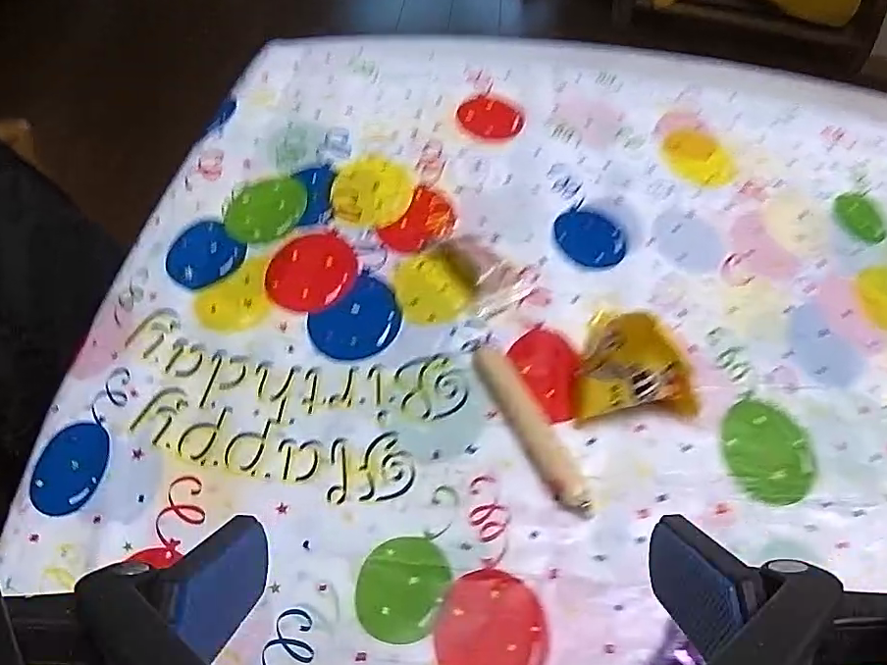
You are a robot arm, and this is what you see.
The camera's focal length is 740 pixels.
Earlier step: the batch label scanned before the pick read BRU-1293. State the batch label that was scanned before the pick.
The batch label scanned was BRU-1293.
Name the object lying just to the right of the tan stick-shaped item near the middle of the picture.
A crumpled yellow packet
Check whether the width of the yellow snack packet seen at x=630, y=366 is under 4 in. Yes or no?
Yes.
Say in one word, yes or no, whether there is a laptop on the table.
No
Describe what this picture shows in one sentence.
A gripper's two dark jaws reach over a table with a balloon-patterned birthday tablecloth, on which lie a tan stick-shaped object, a crumpled yellow packet and a small clear wrapper-like item.
